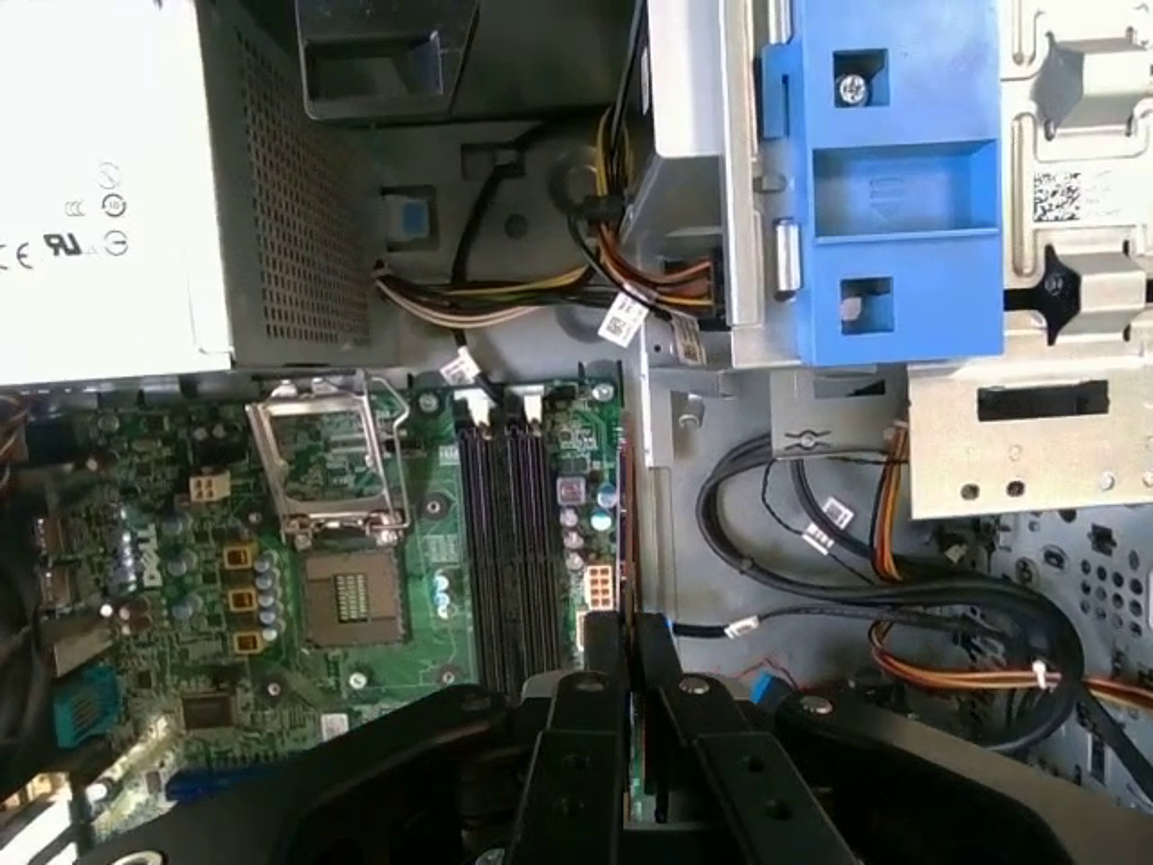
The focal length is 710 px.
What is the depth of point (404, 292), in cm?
27.8
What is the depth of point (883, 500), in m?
0.255
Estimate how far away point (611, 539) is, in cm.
30.0
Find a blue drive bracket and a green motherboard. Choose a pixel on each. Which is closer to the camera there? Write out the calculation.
Blue drive bracket: at (883, 89), depth ≈ 13.8 cm
Green motherboard: at (265, 640), depth ≈ 30.3 cm
Compare the depths: 13.8 < 30.3
Answer: blue drive bracket
